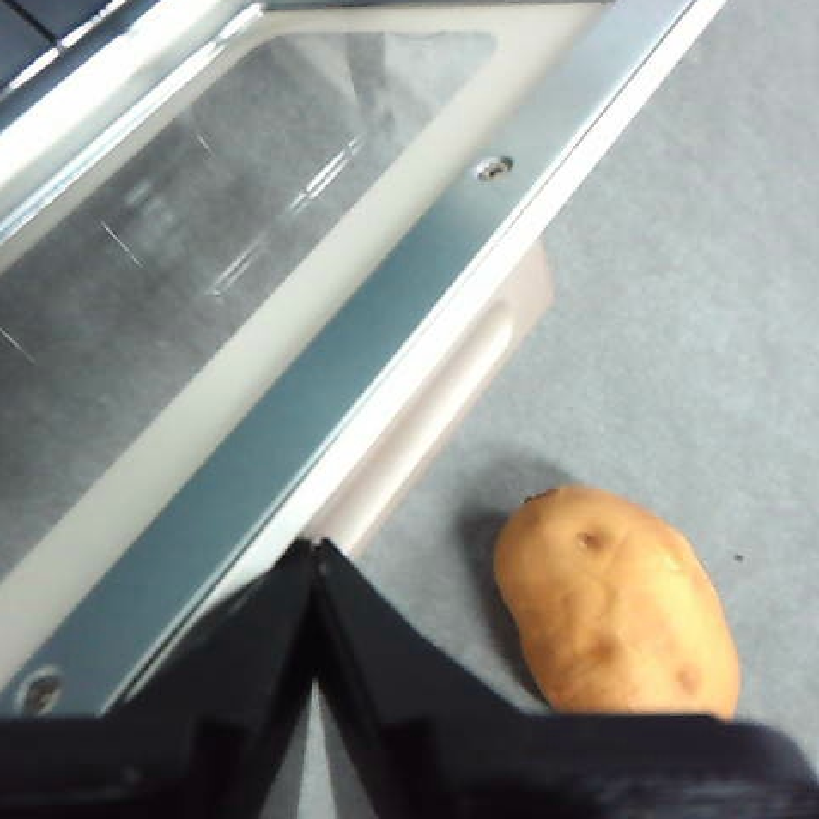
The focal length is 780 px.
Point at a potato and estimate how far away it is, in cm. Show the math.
Location: (610, 594)
Edges: (522, 649), (708, 578)
Apparent size = sqrt((708 - 522)^2 + (649 - 578)^2) = 199 px
True size: about 6.5 cm
Depth = focal length * true size / apparent size = 780 * 6.5 / 199 = 25.5 cm
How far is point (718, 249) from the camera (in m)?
0.334
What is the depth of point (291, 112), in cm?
29.5
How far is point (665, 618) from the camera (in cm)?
24.5
